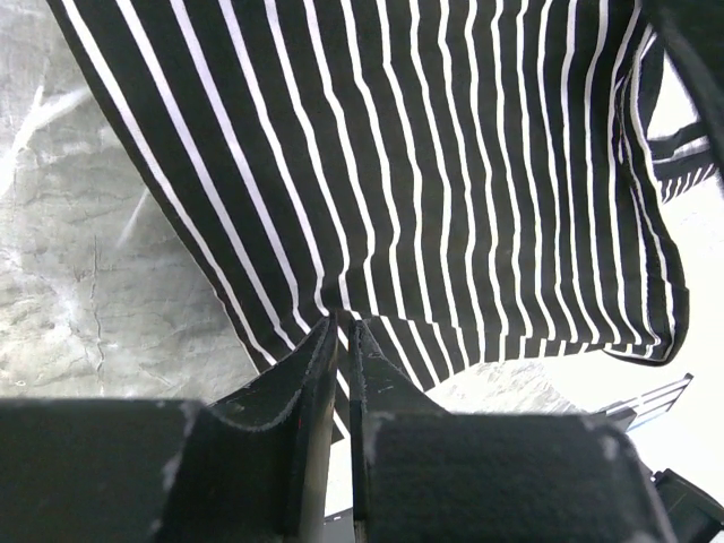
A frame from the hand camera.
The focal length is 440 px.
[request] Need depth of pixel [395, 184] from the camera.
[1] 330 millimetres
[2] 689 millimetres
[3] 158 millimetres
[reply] [3] 158 millimetres
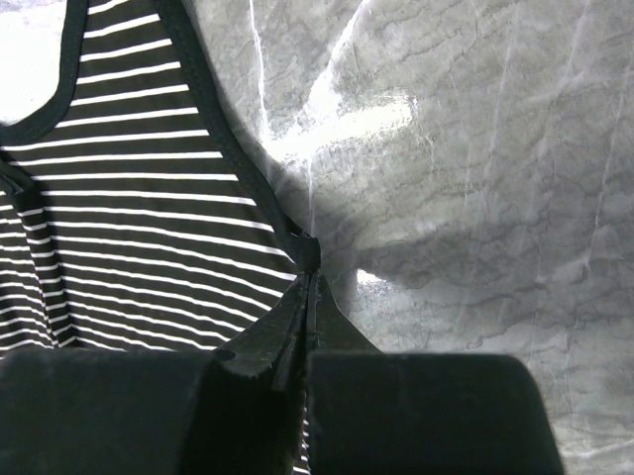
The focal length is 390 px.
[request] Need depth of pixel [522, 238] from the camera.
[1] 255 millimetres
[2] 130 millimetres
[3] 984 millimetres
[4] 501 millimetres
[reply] [2] 130 millimetres
